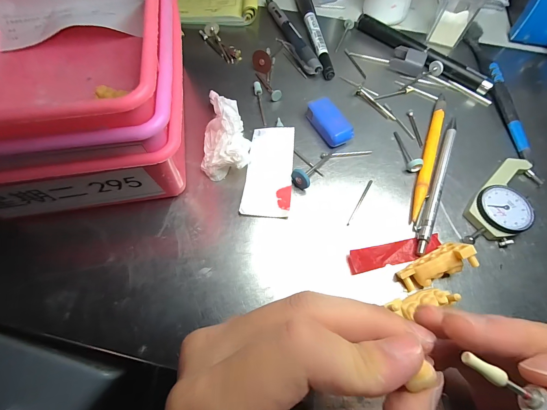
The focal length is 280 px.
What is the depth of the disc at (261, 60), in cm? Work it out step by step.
Edge pixels: (262, 49), (262, 73)
Actual size across the view ≈ 2.2 cm
Size in the image = 73 - 49 = 24 px
Distance = focal length * actual size / size in the image = 280 * 2.2 / 24 = 25.7 cm
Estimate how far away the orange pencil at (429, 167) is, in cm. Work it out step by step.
Edge pixels: (442, 97), (414, 223)
Actual size across the view ≈ 10.8 cm
Size in the image = sqrt((442 - 414)^2 + (223 - 97)^2) = 129 px
Distance = focal length * actual size / size in the image = 280 * 10.8 / 129 = 23.4 cm
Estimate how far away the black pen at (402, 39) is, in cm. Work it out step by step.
Edge pixels: (357, 20), (490, 89)
Actual size across the view ≈ 15.2 cm
Size in the image = sqrt((490 - 357)^2 + (89 - 20)^2) = 150 px
Distance = focal length * actual size / size in the image = 280 * 15.2 / 150 = 28.4 cm
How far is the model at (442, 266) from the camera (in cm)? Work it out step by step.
Edge pixels: (398, 281), (475, 249)
Actual size across the view ≈ 5.5 cm
Size in the image = sqrt((475 - 398)^2 + (281 - 249)^2) = 83 px
Distance = focal length * actual size / size in the image = 280 * 5.5 / 83 = 18.6 cm
